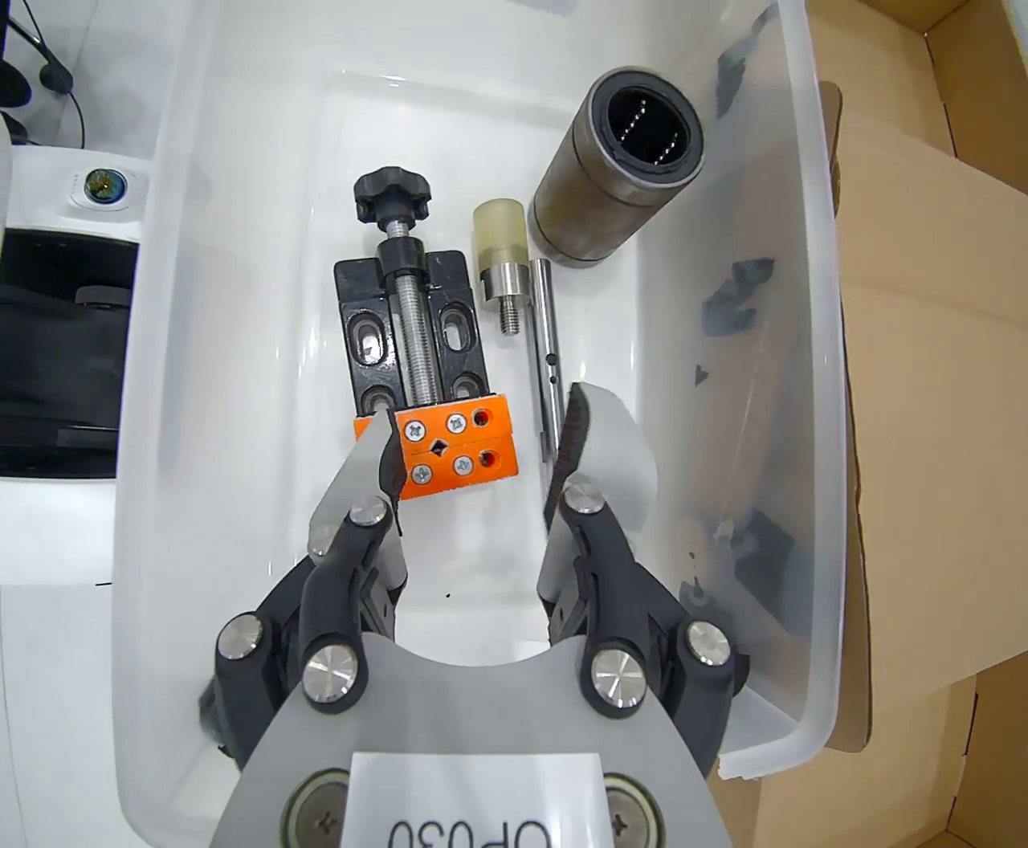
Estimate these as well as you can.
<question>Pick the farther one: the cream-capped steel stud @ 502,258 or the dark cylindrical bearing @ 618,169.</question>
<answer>cream-capped steel stud</answer>
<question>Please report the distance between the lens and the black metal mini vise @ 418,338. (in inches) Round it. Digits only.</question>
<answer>6</answer>
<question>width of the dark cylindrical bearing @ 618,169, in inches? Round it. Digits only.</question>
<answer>2</answer>
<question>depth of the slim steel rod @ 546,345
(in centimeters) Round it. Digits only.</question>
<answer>19</answer>
